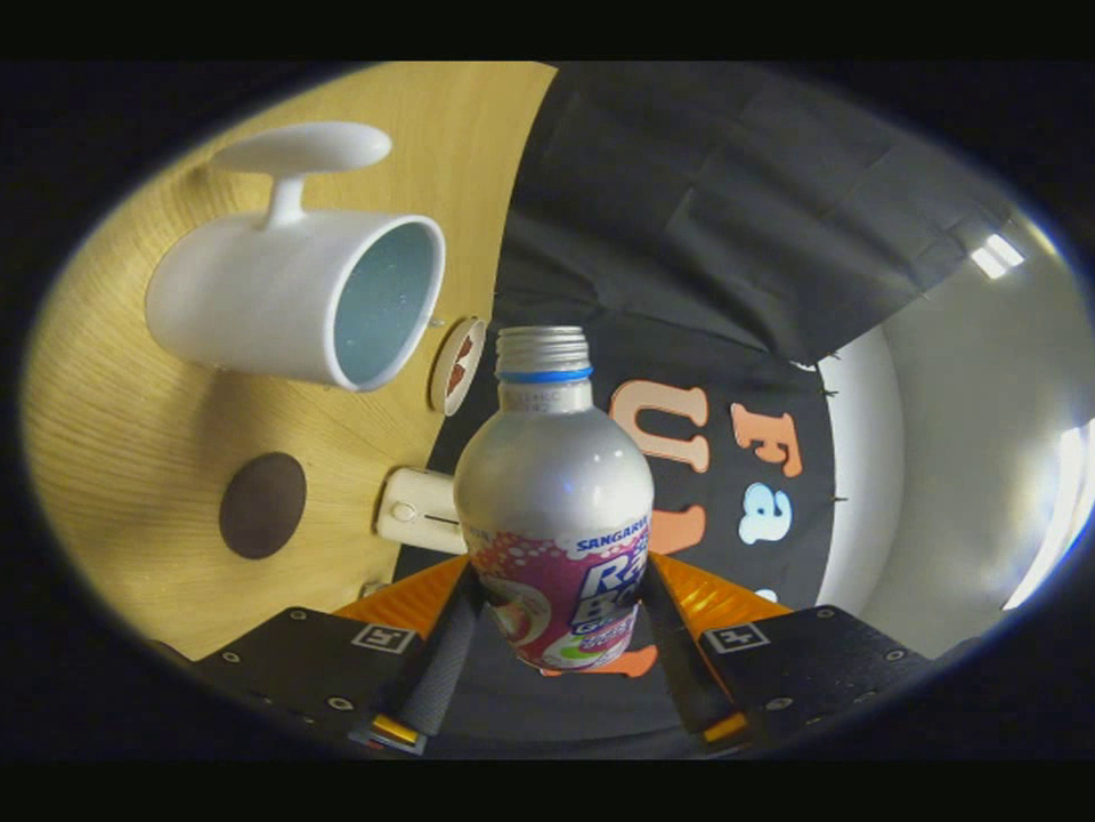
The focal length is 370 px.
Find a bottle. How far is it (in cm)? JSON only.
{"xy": [556, 483], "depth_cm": 9.6}
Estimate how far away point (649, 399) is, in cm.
101.6
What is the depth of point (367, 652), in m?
0.065
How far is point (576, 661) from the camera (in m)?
0.121
